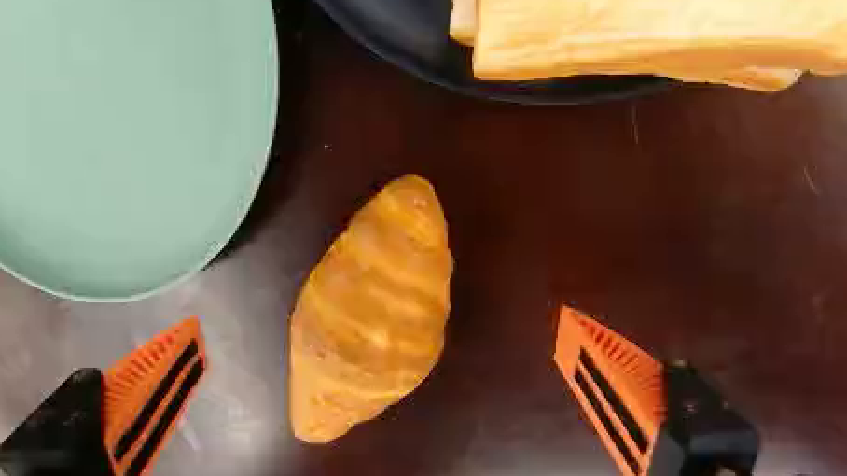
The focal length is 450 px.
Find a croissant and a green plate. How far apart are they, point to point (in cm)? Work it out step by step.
Croissant: pixel (372, 308), depth ≈ 18.1 cm
Green plate: pixel (77, 15), depth ≈ 22.5 cm
Gap across the image ≈ 20.6 cm
Depth gap = 22.5 - 18.1 = 4.4 cm
Distance = √(gap across the image² + depth gap²) = √(20.6² + 4.4²) = 21.1 cm
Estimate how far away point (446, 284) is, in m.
0.194
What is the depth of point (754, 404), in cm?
18.9
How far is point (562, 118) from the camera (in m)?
0.183
